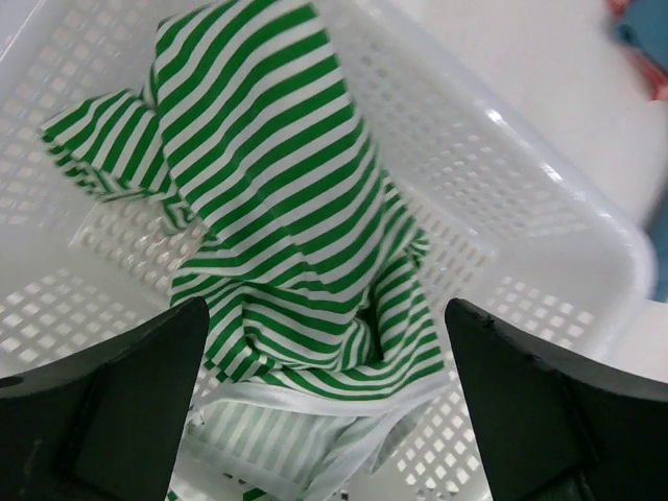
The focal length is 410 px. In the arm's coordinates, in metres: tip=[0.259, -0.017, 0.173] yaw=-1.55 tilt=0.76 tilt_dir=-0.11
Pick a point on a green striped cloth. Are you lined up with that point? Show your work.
Green striped cloth: pixel (242, 133)
Where the gripper would land if lowered straight down: (319, 284)
Error right in the picture ≈ -0.035 m
Error up in the picture ≈ 0.068 m
Picture right, in the arm's axes = (cos(yaw), sin(yaw)) = (cos(-1.55), sin(-1.55)) = (0.021, -1.000)
Picture up, in the arm's axes = (-sin(yaw), cos(yaw)) = (1.000, 0.021)
Move = error right × picture right + error up × picture up = -0.035 × (0.021, -1.000) + 0.068 × (1.000, 0.021) = (0.067, 0.036) m
New position = tip + move = (0.259, -0.017) + (0.067, 0.036) = (0.326, 0.019) m
Distance to move = √(0.067² + 0.036²) = 0.076 m
Lined up (within 0.02 m)? 0.076 ≥ 0.02, so no
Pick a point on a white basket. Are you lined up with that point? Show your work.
White basket: pixel (532, 245)
Where the gripper would land if lowered straight down: (319, 284)
Error right in the picture ≈ 0.157 m
Error up in the picture ≈ 0.013 m
Picture right, in the arm's axes = (cos(yaw), sin(yaw)) = (cos(-1.55), sin(-1.55)) = (0.021, -1.000)
Picture up, in the arm's axes = (-sin(yaw), cos(yaw)) = (1.000, 0.021)
Move = error right × picture right + error up × picture up = 0.157 × (0.021, -1.000) + 0.013 × (1.000, 0.021) = (0.016, -0.157) m
New position = tip + move = (0.259, -0.017) + (0.016, -0.157) = (0.275, -0.174) m
Distance to move = √(0.016² + (-0.157)²) = 0.158 m
Lined up (within 0.02 m)? 0.158 ≥ 0.02, so no
